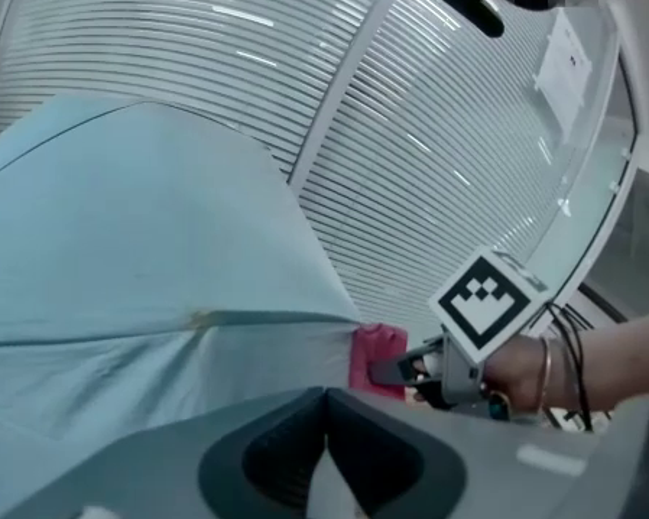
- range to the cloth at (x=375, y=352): 0.232 meters
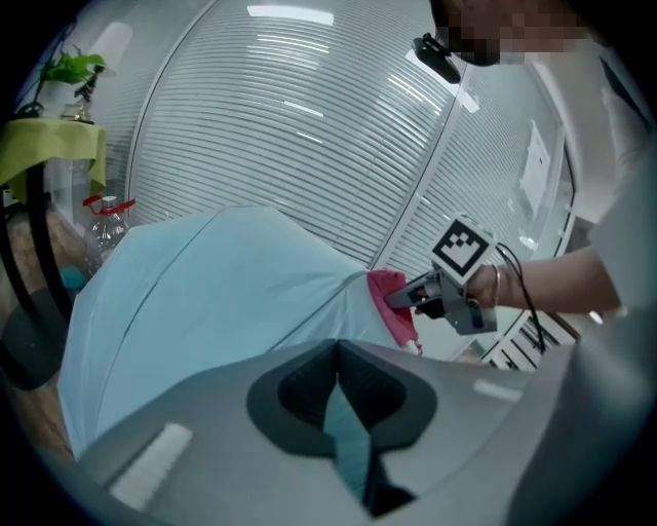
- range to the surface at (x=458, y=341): 0.910 meters
